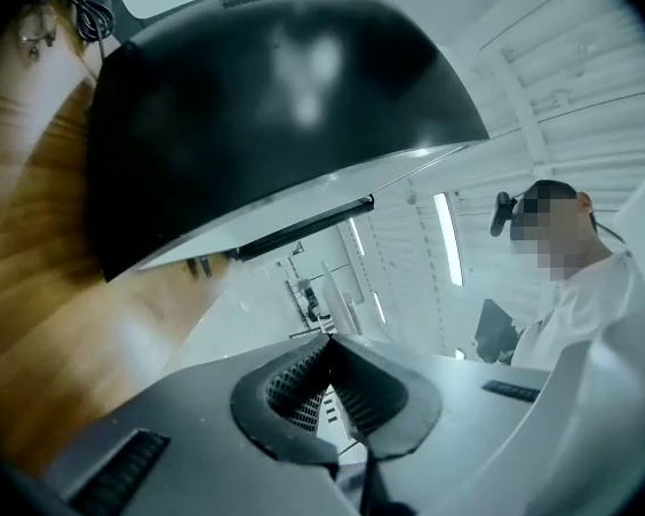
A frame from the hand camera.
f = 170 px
### How far off is the point at <297, 409> from whoever took this picture? Roughly is fine. Tell me briefly.
Approximately 76 mm.

### How far off is the point at <353, 355> from whoever took this picture? Roughly is fine. Tell me briefly.
Approximately 82 mm.

### How far off is the point at <450, 206> from whoever took this picture? Roughly is fine. Tell me briefly.
Approximately 2243 mm.

### How far off is the point at <325, 347> from whoever took this picture? Roughly is fine. Tell me briefly.
Approximately 98 mm.

### How far off is the point at <371, 342> from whoever took this picture? Roughly is fine. Tell me briefly.
Approximately 92 mm.

### How far off is the point at <447, 158> from whoever took this picture? Roughly is fine. Tell me briefly.
Approximately 1942 mm.

